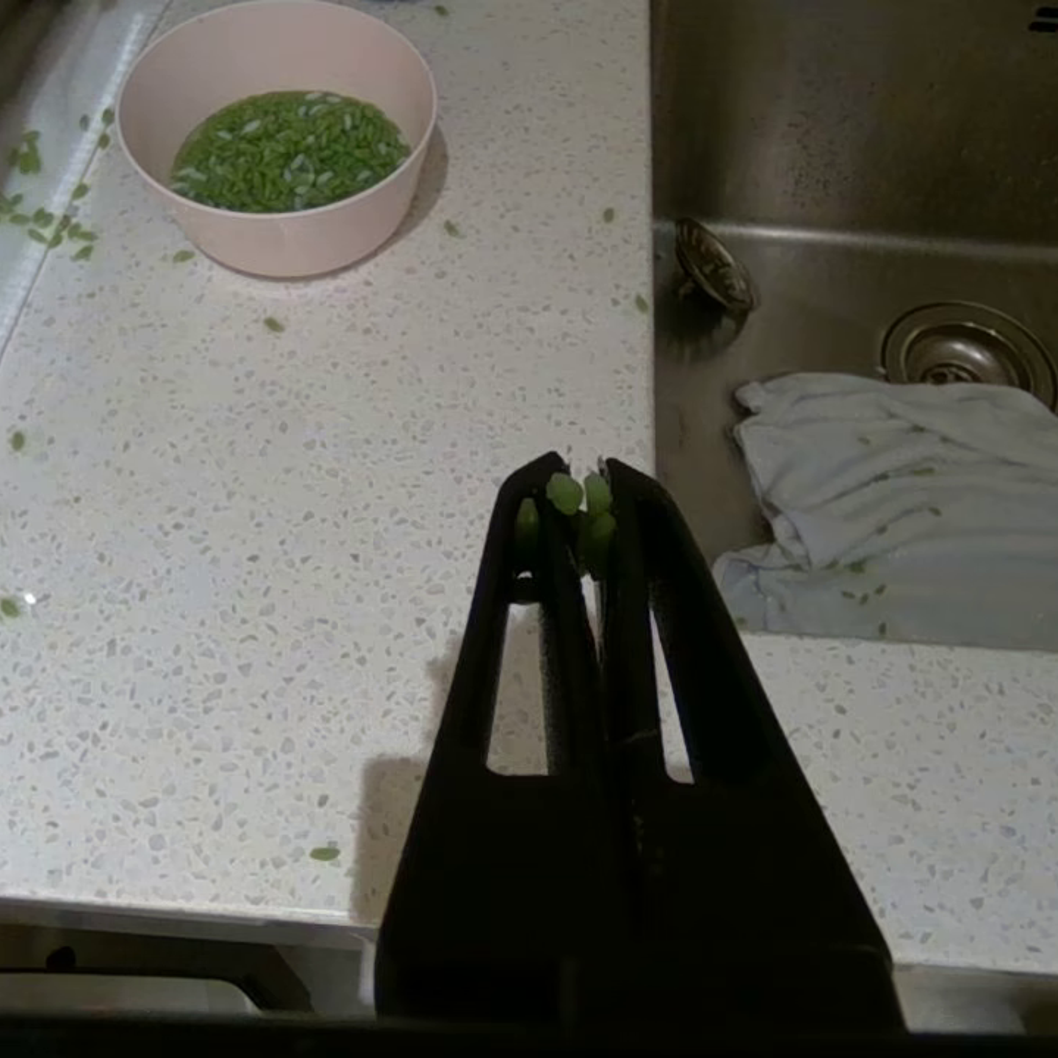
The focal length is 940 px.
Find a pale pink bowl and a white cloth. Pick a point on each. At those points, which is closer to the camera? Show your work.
Pale pink bowl: at (265, 46), depth ≈ 38.9 cm
White cloth: at (983, 526), depth ≈ 57.2 cm
Depths: 38.9 < 57.2
Closer to the camera: pale pink bowl
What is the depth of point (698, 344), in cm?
65.5
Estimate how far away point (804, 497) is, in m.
0.585
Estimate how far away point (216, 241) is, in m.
0.366
